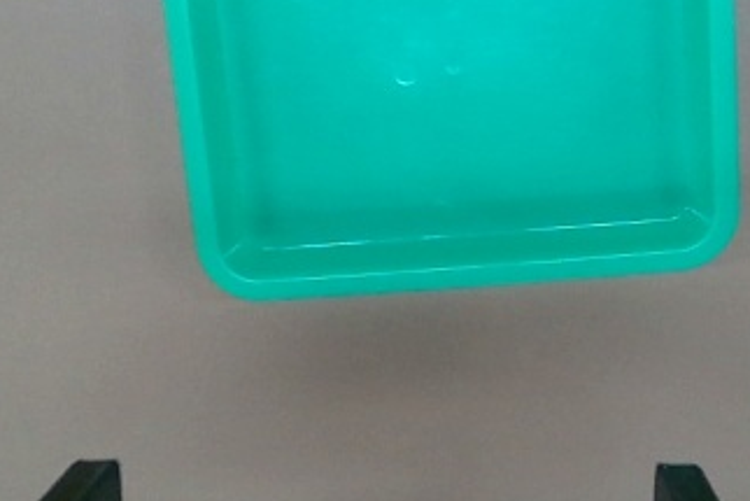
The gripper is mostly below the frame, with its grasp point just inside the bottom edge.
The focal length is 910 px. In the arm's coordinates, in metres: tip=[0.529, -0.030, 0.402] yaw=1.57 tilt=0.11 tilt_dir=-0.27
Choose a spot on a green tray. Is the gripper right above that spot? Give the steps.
Green tray: pixel (453, 75)
Spot straight below the gripper: (449, 116)
Offset right in the picture ~ 0.002 m
Offset up in the picture ~ 0.026 m
Picture right, in the arm's axes = (cos(yaw), sin(yaw)) = (cos(1.57), sin(1.57)) = (0.001, 1.000)
Picture up, in the arm's axes = (-sin(yaw), cos(yaw)) = (-1.000, 0.001)
Move = offset right * picture right + offset up * picture up = 0.002 * (0.001, 1.000) + 0.026 * (-1.000, 0.001) = (-0.026, 0.002) m
New position = tip + move = (0.529, -0.030) + (-0.026, 0.002) = (0.503, -0.028) m
Length of the move = sqrt((-0.026)**2 + 0.002**2) = 0.026 m
Lined up (within 0.02 m)? 0.026 >= 0.02, so no
